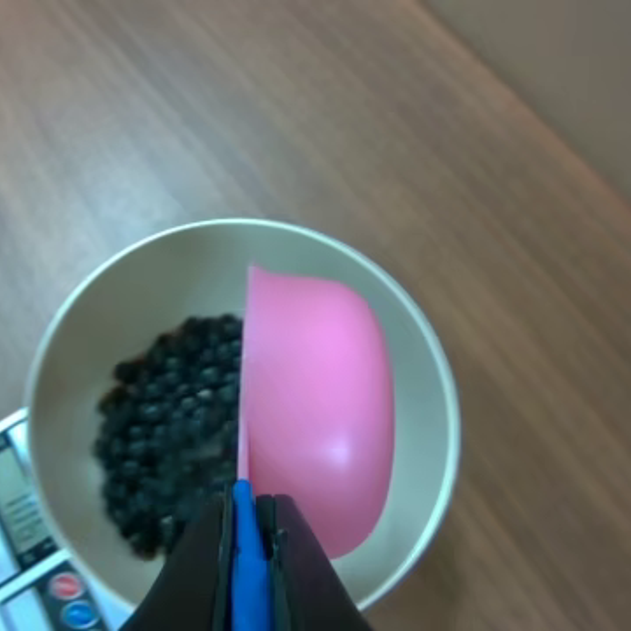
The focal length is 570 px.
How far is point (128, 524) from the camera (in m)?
0.242
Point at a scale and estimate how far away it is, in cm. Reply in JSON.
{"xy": [35, 595], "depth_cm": 26.6}
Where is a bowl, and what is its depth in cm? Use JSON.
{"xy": [172, 279], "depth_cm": 27.6}
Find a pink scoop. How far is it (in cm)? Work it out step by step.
Position in the image: (316, 370)
Edge pixels: (240, 410), (392, 414)
Apparent size = √((392 − 240)² + (414 − 410)²) = 152 px
Real size ≈ 3.5 cm
Distance = focal length × real size ÷ apparent size = 570 × 3.5 ÷ 152 = 13.1 cm
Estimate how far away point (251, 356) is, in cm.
12.5
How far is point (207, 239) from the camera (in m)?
0.263
